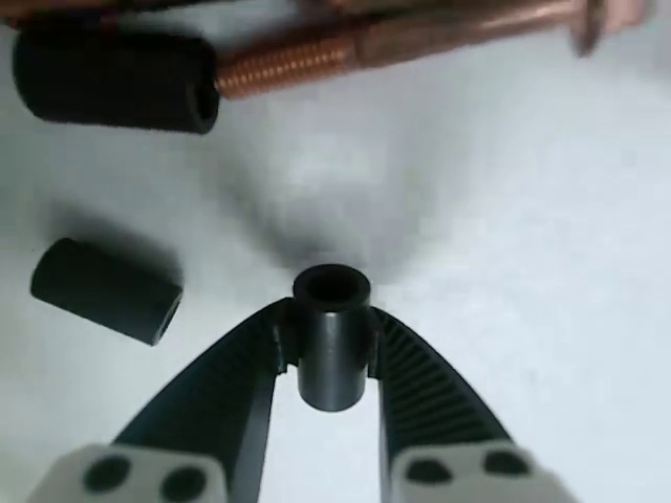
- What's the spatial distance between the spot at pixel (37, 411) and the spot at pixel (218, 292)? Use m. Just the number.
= 0.099
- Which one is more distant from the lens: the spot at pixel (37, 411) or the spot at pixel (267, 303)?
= spot at pixel (37, 411)
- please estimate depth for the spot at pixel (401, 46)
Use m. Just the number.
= 0.091
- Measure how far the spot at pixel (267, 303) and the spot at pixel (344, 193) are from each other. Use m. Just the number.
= 0.044
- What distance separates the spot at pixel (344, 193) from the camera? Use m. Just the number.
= 0.122
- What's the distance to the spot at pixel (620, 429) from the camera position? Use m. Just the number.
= 0.158
